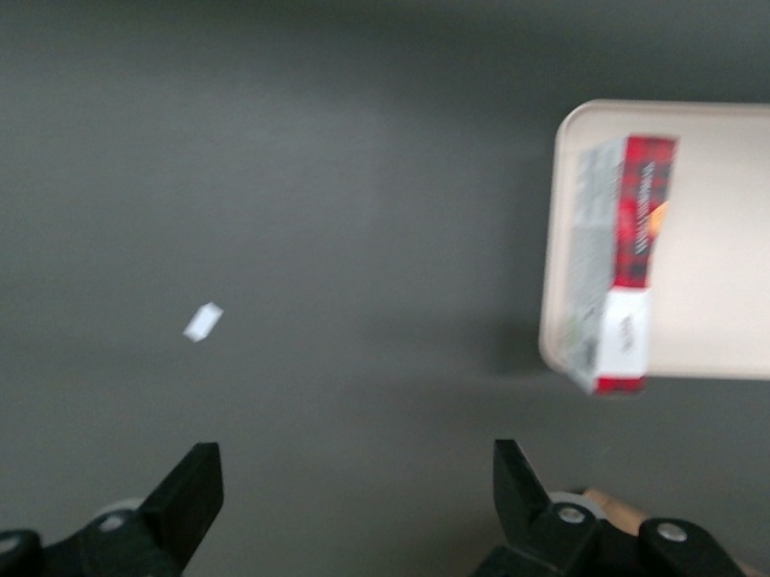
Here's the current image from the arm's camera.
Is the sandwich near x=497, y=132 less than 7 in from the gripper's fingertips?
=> not in this picture
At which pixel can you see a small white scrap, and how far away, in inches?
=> x=202, y=321, 19.1 in
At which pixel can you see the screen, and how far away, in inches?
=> not in view
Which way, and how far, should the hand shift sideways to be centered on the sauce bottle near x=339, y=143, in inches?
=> no sauce bottle in this image
